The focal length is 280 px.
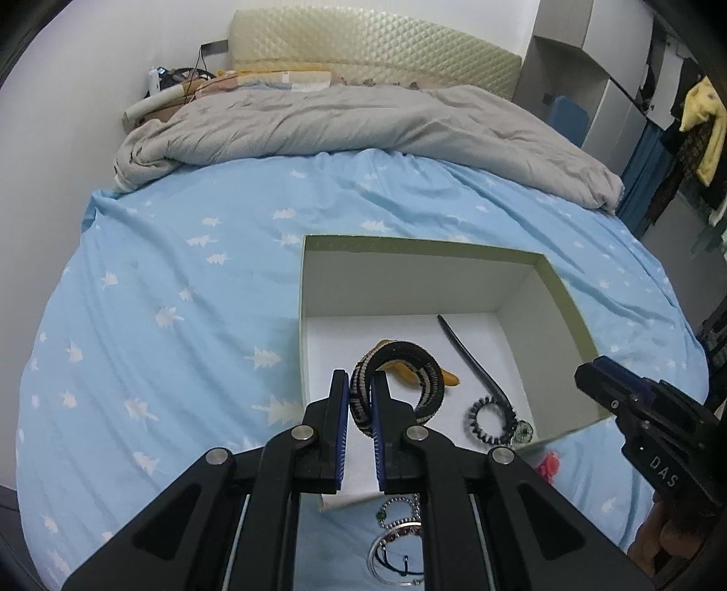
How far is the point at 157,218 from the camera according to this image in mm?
359

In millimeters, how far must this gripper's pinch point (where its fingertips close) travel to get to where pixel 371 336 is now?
154

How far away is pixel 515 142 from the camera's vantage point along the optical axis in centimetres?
75.0

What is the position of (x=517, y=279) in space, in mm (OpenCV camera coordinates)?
(177, -28, 272)

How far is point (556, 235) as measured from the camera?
1.577 feet

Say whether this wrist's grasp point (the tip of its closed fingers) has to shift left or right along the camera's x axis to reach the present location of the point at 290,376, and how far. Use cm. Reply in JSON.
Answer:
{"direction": "left", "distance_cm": 6.1}

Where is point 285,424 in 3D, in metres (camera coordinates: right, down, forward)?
(-0.062, 0.103, 0.221)

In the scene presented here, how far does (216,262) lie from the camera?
0.321 m

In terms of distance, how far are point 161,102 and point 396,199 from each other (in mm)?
1311

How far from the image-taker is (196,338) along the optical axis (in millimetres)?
255

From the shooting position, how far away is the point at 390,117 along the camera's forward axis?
526 mm

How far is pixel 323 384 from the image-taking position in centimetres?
24.7

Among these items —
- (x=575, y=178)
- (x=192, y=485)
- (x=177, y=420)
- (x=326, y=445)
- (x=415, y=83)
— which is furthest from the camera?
(x=415, y=83)

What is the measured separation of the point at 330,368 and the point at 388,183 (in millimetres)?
363

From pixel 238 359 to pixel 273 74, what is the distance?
4.337 feet

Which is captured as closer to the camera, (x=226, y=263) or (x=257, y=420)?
(x=257, y=420)

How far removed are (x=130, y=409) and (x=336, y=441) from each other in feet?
0.829

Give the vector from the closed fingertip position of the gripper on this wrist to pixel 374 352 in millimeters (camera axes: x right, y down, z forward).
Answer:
(8, -14, -8)

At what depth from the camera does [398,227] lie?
1.306 ft

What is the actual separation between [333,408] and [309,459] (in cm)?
2.4

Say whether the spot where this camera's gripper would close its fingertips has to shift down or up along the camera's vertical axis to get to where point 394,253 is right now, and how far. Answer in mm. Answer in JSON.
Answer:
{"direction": "up", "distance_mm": 77}

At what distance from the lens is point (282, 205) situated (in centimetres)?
40.1

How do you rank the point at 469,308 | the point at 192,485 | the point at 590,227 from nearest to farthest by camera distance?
1. the point at 192,485
2. the point at 469,308
3. the point at 590,227

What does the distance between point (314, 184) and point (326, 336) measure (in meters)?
0.298

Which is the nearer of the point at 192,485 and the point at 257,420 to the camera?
the point at 192,485

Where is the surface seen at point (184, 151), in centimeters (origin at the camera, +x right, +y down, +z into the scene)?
(-35.1, -31.3, 42.9)

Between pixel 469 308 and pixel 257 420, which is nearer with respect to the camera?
pixel 257 420
